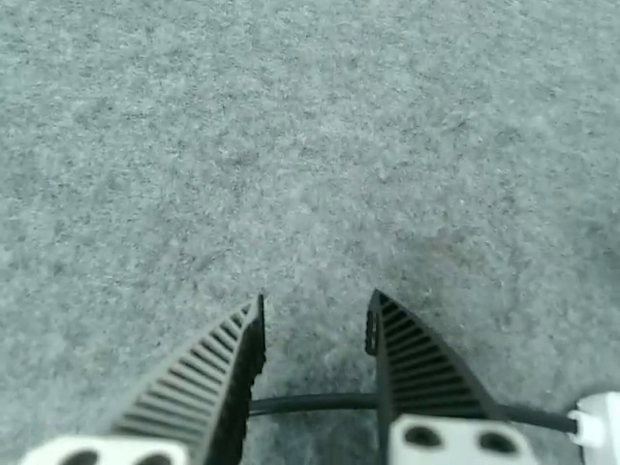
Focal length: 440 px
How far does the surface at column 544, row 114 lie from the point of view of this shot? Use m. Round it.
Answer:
0.25 metres.
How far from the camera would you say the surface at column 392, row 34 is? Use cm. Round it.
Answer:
26 centimetres.
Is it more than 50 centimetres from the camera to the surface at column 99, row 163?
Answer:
Nope.
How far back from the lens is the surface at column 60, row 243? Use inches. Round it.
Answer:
7 inches.
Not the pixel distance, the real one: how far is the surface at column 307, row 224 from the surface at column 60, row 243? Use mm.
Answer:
103 millimetres.
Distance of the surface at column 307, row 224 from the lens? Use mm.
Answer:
198 millimetres.
